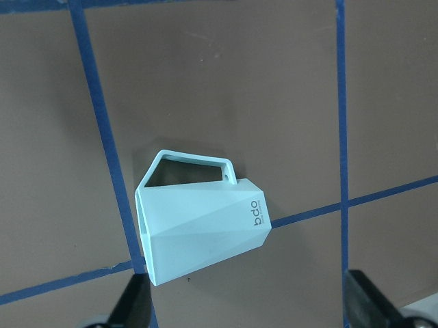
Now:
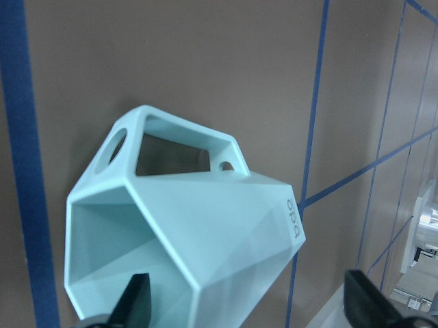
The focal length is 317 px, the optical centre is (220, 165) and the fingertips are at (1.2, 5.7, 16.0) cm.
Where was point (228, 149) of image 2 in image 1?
[226, 167]
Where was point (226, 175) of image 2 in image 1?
[217, 184]
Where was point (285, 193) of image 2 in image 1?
[250, 196]
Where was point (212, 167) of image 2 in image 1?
[222, 177]
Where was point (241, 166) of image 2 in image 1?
[231, 178]
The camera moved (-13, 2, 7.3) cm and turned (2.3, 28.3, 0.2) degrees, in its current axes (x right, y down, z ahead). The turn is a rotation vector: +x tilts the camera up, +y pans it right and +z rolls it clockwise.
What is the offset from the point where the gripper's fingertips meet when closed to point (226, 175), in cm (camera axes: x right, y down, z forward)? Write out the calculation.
Match in image 1: (217, 184)
Lens distortion: small
With the camera's turn undone = (217, 184) rotated by (-2.3, -28.3, -0.2) degrees = (45, 201)
Parallax in x = 45 - 226 = -181 px
Pixels from centre = 45 - 220 = -175 px
Depth = (focal length × move right - pixels from centre × move ahead) / parallax = (317 × (-13) - (-175) × 7.3) / (-181) = (-4121 - (-1277.5)) / (-181) = -2843.5 / (-181) = 15.7 cm
Right of the camera = (x - centre x) × depth / focal length = (226 - 220) × 15.7 / 317 = 0.3 cm
Down from the camera = (y - centre y) × depth / focal length = (175 - 165) × 15.7 / 317 = 0.5 cm
From the fingertips = (right, down, depth) - fingertips = (0.3, 0.5, 15.7) - (1.2, 5.7, 16.0) = (-0.9, -5.2, -0.3) cm
Between the fingers? no
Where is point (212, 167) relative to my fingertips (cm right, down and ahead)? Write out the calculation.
Match in image 1: (222, 177)
Lens distortion: small
With the camera's turn undone = (222, 177) rotated by (-2.3, -28.3, -0.2) degrees = (52, 193)
Parallax in x = 52 - 212 = -160 px
Pixels from centre = 52 - 220 = -168 px
Depth = (focal length × move right - pixels from centre × move ahead) / parallax = (317 × (-13) - (-168) × 7.3) / (-160) = (-4121 - (-1226.4)) / (-160) = -2894.6 / (-160) = 18.1 cm
Right of the camera = (x - centre x) × depth / focal length = (212 - 220) × 18.1 / 317 = -0.5 cm
Down from the camera = (y - centre y) × depth / focal length = (167 - 165) × 18.1 / 317 = 0.1 cm
From the fingertips = (right, down, depth) - fingertips = (-0.5, 0.1, 18.1) - (1.2, 5.7, 16.0) = (-1.7, -5.6, 2.1) cm
Between the fingers? no
